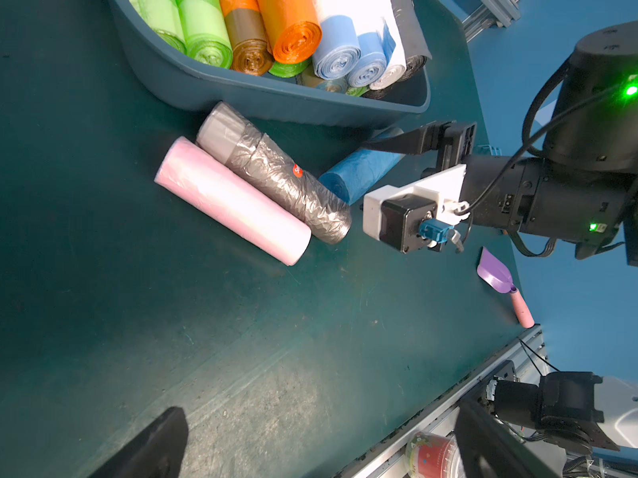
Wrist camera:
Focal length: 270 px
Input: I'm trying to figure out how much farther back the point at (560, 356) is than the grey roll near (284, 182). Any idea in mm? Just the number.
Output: 358
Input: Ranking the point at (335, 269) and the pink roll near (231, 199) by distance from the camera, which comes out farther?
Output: point at (335, 269)
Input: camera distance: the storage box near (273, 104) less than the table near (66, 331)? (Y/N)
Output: N
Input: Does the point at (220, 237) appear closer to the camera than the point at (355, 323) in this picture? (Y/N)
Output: Y
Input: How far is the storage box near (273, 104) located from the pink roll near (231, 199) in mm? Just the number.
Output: 94
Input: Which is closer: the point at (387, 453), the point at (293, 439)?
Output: point at (293, 439)
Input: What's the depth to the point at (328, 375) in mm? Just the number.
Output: 271
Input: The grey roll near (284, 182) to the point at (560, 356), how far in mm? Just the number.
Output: 747
